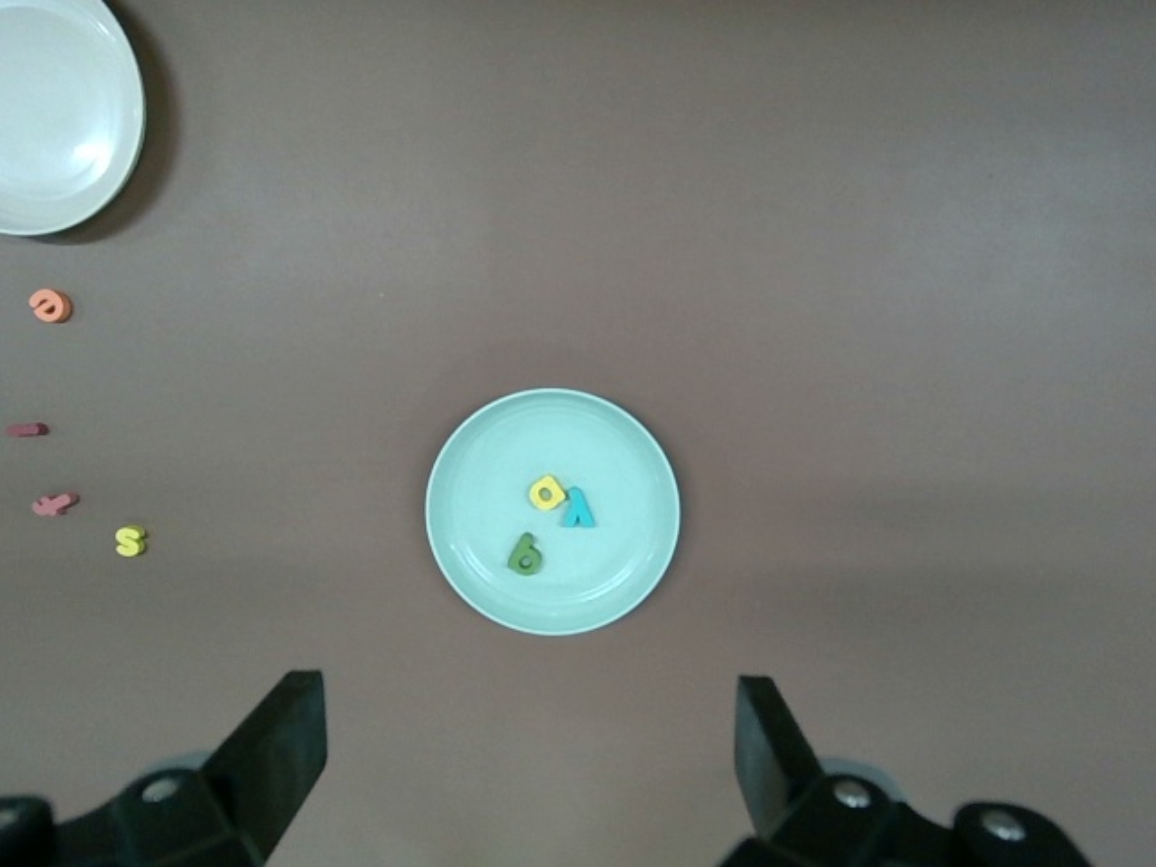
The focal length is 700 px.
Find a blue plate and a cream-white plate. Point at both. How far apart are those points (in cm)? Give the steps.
Blue plate: pixel (575, 438), depth: about 55.3 cm
Cream-white plate: pixel (69, 73), depth: about 51.9 cm
Offset across the image: about 46.6 cm
Depth offset = 55.3 - 51.9 = 3.4 cm
Straight-line distance = sqrt(offset across the image^2 + depth offset^2) = sqrt(46.6^2 + 3.4^2) = 46.7 cm
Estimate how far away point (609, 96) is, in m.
0.519
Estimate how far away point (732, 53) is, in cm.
51.2
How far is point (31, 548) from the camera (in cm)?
58.9
